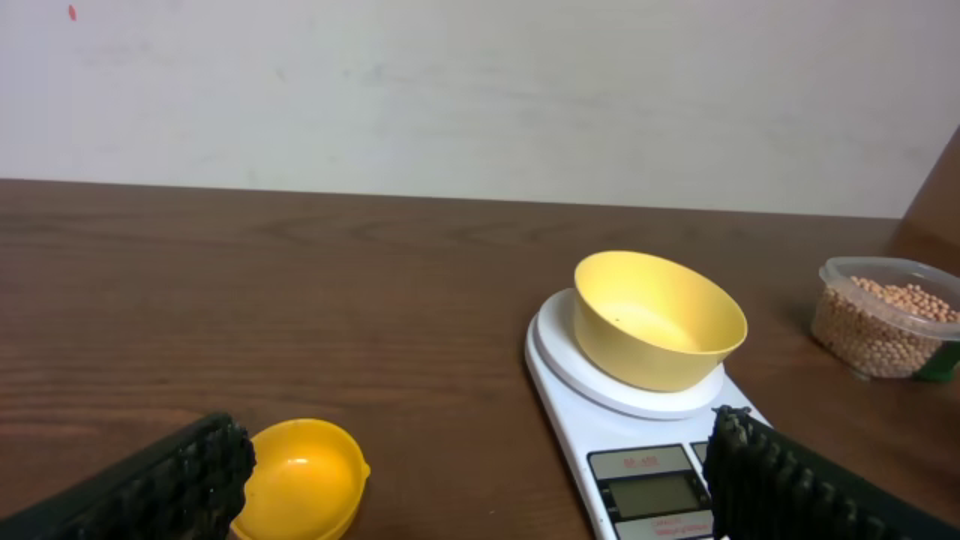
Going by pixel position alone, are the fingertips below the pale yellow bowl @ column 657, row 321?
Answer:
Yes.
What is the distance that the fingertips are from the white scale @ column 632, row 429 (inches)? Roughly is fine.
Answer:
Roughly 9 in.
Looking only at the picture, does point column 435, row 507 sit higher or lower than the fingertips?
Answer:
Lower.
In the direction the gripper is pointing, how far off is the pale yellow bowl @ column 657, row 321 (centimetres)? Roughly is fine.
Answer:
Roughly 25 cm.
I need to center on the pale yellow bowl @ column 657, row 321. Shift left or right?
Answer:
Right.
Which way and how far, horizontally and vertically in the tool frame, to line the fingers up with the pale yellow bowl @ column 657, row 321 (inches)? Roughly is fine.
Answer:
Right by 5 in, then down by 5 in.
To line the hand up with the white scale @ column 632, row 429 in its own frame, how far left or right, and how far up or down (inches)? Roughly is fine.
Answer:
Right by 4 in, then down by 6 in.
